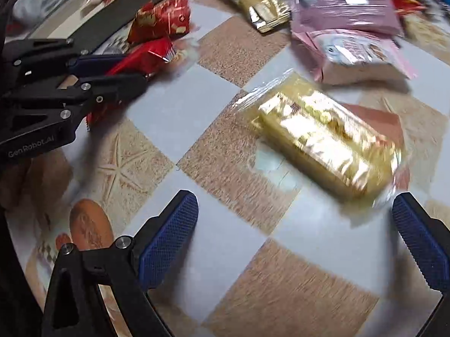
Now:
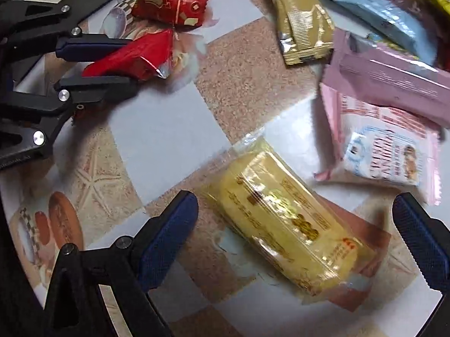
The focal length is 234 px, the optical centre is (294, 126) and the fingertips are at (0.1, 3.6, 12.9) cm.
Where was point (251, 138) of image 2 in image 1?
[255, 79]
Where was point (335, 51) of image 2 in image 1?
[293, 12]
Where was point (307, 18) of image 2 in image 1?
[266, 3]
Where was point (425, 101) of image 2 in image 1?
[368, 18]
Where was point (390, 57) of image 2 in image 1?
[331, 1]
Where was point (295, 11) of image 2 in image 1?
[256, 3]
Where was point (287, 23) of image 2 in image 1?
[253, 11]
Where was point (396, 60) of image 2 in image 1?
[335, 1]
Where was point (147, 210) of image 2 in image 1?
[179, 166]
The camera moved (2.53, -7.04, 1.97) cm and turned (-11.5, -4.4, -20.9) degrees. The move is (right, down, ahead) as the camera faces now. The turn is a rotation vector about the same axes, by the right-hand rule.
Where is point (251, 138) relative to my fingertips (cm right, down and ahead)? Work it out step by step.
Same point in image 1: (255, 79)
Lens distortion: small
Without the rotation = (255, 79) rotated by (11.5, 4.4, 20.9) degrees = (300, 20)
Disparity in y = 20 - 138 = -118 px
Pixels from centre = 20 - 126 = -106 px
Depth = (focal length * move down - pixels from centre * move ahead) / disparity = (234 * (-7.04) - (-106) * 1.97) / (-118) = (-1647.36 - (-208.82)) / (-118) = -1438.54 / (-118) = 12.2 cm
Right of the camera = (x - centre x) * depth / focal length = (251 - 294) * 12.2 / 234 = -2.2 cm
Down from the camera = (y - centre y) * depth / focal length = (138 - 126) * 12.2 / 234 = 0.6 cm
Offset = (right, down, depth) - fingertips = (-2.2, 0.6, 12.2) - (0.1, 3.6, 12.9) = (-2.3, -3.0, -0.7) cm
Between the fingers? no
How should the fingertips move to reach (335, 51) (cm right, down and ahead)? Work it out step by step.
Same point in image 1: (293, 12)
Lens distortion: too large to triangulate
Depth ≈ 12.5 cm
Right of the camera ≈ 2.3 cm
Down from the camera ≈ -4.2 cm
Offset = (right, down, depth) - fingertips = (2.3, -4.2, 12.5) - (0.1, 3.6, 12.9) = (2.2, -7.8, -0.4) cm
Between the fingers? no
